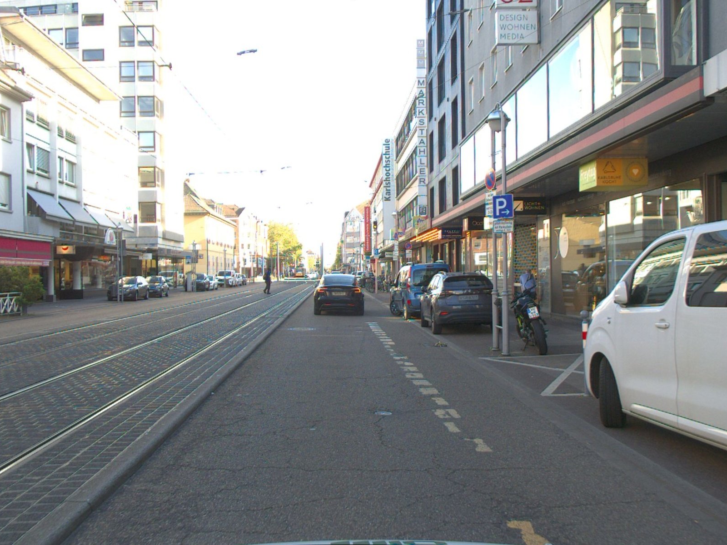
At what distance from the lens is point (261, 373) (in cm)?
1139

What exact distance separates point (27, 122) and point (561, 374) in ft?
119

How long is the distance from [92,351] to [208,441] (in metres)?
8.25

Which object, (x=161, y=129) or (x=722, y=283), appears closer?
(x=722, y=283)

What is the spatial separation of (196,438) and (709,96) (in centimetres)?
762

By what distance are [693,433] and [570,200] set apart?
49.0 feet

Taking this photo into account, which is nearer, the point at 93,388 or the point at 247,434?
the point at 247,434

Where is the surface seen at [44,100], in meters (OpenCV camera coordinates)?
(-18.59, -9.58, 42.41)

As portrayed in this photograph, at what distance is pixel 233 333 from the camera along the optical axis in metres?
18.2

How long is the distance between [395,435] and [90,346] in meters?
9.93

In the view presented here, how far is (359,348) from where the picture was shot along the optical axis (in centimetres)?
1533

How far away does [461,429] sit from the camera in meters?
7.37

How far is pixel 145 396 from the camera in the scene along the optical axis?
871cm

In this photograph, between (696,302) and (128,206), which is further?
(128,206)

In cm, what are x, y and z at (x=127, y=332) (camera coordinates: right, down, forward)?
(-606, 148, 1873)

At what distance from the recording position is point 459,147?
33.1m

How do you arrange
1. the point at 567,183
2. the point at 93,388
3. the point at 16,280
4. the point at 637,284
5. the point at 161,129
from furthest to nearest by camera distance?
the point at 161,129 → the point at 16,280 → the point at 567,183 → the point at 93,388 → the point at 637,284

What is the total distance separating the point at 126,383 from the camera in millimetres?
9897

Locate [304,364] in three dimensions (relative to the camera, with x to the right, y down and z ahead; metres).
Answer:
(-1.00, 1.49, 12.42)

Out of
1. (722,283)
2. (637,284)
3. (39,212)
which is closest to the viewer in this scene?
(722,283)

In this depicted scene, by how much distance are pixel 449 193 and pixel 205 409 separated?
33.3 metres

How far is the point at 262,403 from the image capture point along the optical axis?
28.5 ft

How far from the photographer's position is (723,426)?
17.8ft
